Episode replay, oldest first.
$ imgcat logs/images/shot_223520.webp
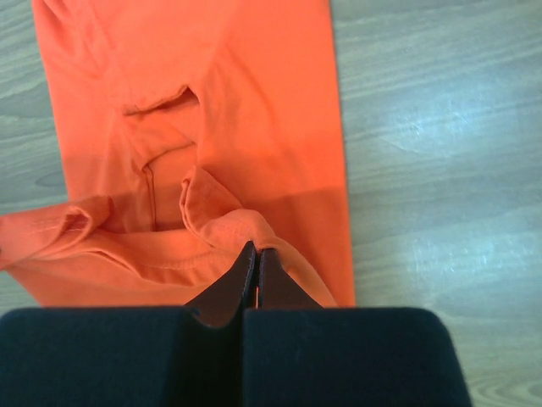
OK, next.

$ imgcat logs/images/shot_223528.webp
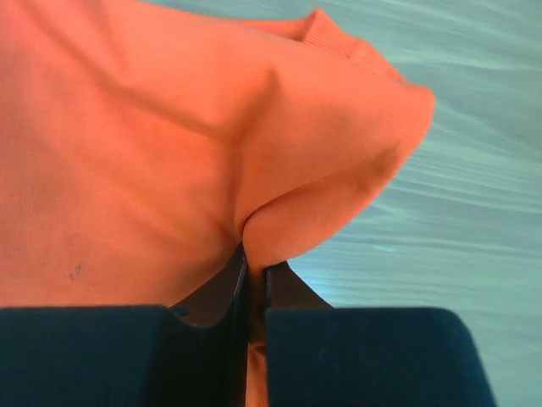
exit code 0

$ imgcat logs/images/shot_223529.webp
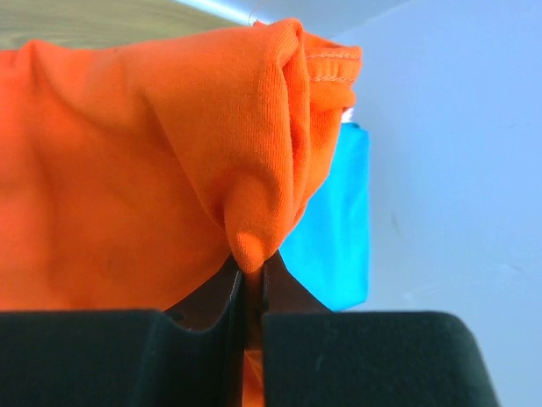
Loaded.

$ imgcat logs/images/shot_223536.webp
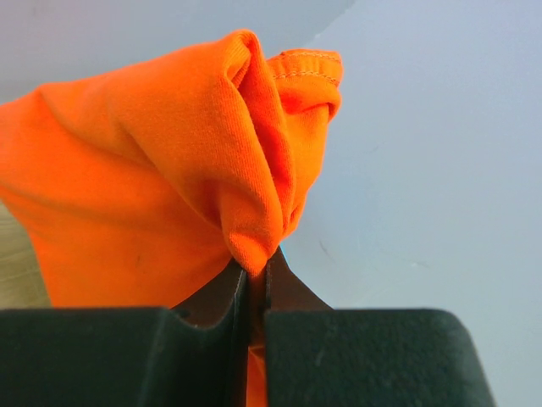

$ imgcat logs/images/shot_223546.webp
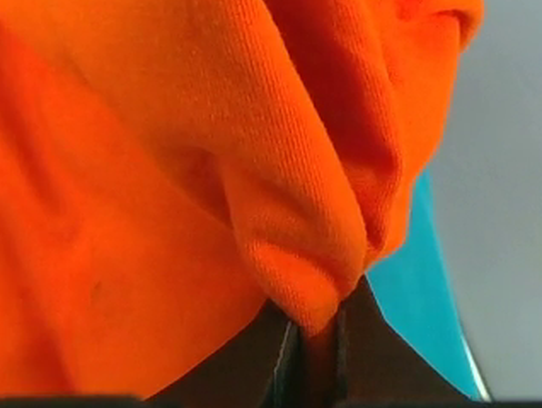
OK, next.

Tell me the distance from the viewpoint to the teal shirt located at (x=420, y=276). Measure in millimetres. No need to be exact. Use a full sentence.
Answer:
In this image, the depth of the teal shirt located at (x=420, y=276) is roughly 280 millimetres.
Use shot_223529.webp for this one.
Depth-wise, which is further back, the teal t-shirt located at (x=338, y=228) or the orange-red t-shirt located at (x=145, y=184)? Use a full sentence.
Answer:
When the teal t-shirt located at (x=338, y=228) and the orange-red t-shirt located at (x=145, y=184) are compared by camera distance, the farther is the teal t-shirt.
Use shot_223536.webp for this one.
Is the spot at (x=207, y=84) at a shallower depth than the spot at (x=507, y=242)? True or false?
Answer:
true
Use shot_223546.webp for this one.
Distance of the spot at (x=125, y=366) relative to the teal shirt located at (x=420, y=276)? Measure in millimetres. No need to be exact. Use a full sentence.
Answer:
The teal shirt located at (x=420, y=276) and the spot at (x=125, y=366) are 155 millimetres apart.
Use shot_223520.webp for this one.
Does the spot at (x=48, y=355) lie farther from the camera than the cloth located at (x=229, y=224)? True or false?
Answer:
false
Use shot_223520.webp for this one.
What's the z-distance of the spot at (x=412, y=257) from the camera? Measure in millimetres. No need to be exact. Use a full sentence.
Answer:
The distance from the camera to the spot at (x=412, y=257) is 232 millimetres.
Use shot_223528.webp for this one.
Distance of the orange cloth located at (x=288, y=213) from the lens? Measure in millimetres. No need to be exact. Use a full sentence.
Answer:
From where the picture was taken, the orange cloth located at (x=288, y=213) is about 126 millimetres away.
